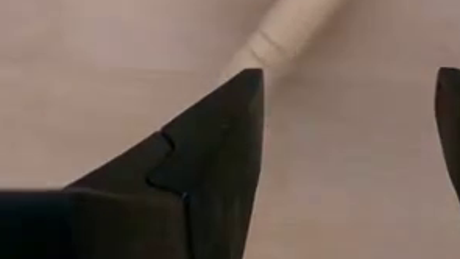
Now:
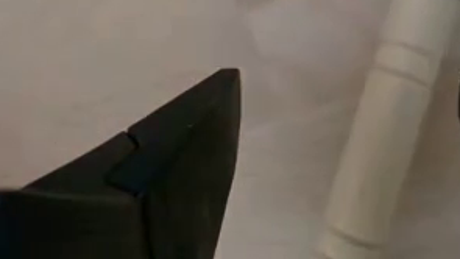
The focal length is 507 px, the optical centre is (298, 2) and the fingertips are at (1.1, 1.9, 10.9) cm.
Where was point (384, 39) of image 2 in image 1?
out of view
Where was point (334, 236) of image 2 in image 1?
[265, 42]
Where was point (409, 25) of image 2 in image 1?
out of view
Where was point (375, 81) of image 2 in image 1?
out of view
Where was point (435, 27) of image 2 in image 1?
out of view
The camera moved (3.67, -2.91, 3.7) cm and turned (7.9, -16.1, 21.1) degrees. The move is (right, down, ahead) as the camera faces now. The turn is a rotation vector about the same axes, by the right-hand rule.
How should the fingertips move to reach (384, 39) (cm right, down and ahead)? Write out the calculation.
Same point in image 1: out of view, so can't triangulate
Depth: about 14.5 cm
Right of the camera = (x - centre x) * depth / focal length = (384 - 298) * 14.5 / 507 = 2.5 cm
Down from the camera = (y - centre y) * depth / focal length = (39 - 2) * 14.5 / 507 = 1.1 cm
Offset = (right, down, depth) - fingertips = (2.5, 1.1, 14.5) - (1.1, 1.9, 10.9) = (1.4, -0.8, 3.6) cm
If I closed now, would that point be between the fingertips? no
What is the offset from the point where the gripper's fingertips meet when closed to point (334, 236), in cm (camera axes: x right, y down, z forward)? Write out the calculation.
Same point in image 1: (265, 42)
Lens distortion: small
Without the rotation = (265, 42) rotated by (-7.9, 16.1, -21.1) degrees = (438, 97)
Shift in y = 97 - 236 = -139 px
Pixels from centre = 97 - 2 = 95 px
Depth = (focal length * move down - pixels from centre * move ahead) / shift = (507 * (-2.91) - 95 * 3.7) / (-139) = (-1475.37 - 351.5) / (-139) = -1826.87 / (-139) = 13.1 cm
Right of the camera = (x - centre x) * depth / focal length = (334 - 298) * 13.1 / 507 = 0.9 cm
Down from the camera = (y - centre y) * depth / focal length = (236 - 2) * 13.1 / 507 = 6.0 cm
Offset = (right, down, depth) - fingertips = (0.9, 6.0, 13.1) - (1.1, 1.9, 10.9) = (-0.2, 4.1, 2.2) cm
If I closed now, would that point be between the fingertips? no
